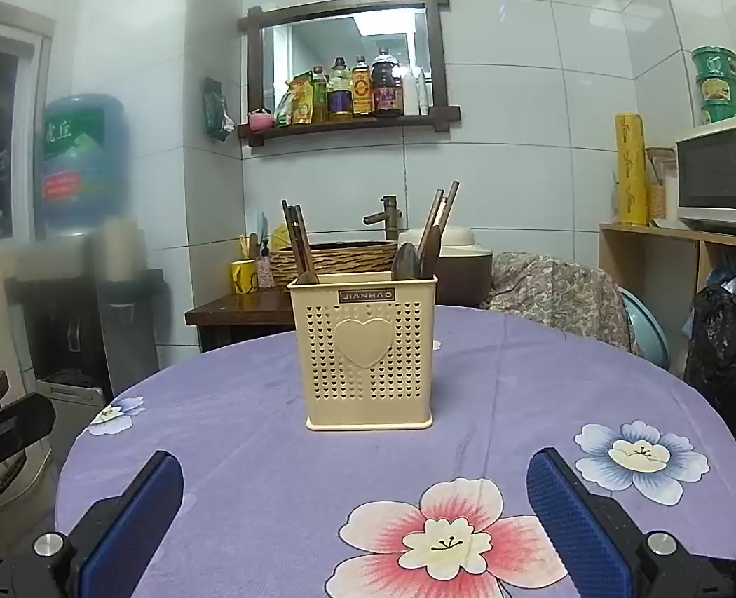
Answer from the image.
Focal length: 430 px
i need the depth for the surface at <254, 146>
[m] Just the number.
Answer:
1.50
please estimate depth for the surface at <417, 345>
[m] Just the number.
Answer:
0.42
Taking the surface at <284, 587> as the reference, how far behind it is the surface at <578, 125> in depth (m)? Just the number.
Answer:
1.09
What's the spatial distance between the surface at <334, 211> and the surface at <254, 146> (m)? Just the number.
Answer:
0.40
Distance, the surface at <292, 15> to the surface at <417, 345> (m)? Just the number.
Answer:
1.48
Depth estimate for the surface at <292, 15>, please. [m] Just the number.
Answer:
1.35
